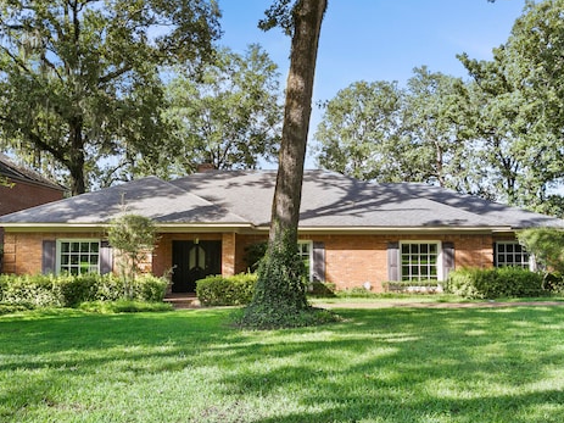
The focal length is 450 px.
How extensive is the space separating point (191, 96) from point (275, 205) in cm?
2317

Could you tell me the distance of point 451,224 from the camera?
1542 cm

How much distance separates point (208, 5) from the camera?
1945cm

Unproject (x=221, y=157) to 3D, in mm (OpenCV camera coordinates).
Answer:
(-4158, -3638, 30806)

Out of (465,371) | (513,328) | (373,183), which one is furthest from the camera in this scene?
(373,183)

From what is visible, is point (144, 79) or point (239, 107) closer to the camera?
point (144, 79)

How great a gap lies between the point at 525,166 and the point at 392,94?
12.8 m

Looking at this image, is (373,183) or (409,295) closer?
(409,295)

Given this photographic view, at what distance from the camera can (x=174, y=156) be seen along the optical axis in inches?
1021

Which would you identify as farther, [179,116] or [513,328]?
[179,116]

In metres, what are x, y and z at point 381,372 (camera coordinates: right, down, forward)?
(0.95, 1.54, 4.35)

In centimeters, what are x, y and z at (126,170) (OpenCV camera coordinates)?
(-1087, -288, 3126)

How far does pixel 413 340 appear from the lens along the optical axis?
6175mm

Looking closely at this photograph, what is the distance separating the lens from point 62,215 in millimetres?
14726

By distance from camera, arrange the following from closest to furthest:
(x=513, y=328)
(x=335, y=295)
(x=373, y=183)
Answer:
1. (x=513, y=328)
2. (x=335, y=295)
3. (x=373, y=183)

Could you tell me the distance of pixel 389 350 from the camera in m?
5.45

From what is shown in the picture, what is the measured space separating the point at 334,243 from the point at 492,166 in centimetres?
1775

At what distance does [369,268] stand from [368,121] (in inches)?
904

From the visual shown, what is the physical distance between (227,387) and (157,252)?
453 inches

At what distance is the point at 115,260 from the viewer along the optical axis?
14.2 metres

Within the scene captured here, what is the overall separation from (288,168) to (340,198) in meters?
9.69

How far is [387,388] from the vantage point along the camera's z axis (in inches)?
150

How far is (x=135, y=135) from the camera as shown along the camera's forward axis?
20.8m
